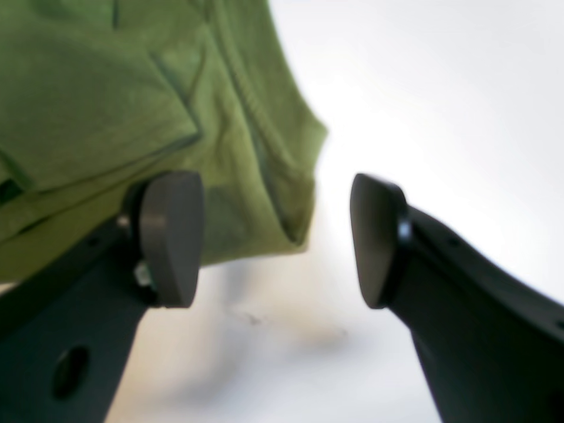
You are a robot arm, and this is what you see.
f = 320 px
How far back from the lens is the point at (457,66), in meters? Looks like 0.131 meters.
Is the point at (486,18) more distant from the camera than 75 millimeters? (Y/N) Y.
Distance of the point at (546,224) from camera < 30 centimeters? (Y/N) Y.
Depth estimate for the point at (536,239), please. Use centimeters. About 12.9 centimeters.
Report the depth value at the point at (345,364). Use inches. Close to 5.4 inches.
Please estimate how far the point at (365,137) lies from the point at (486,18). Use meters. Roughly 0.065 meters in a straight line.
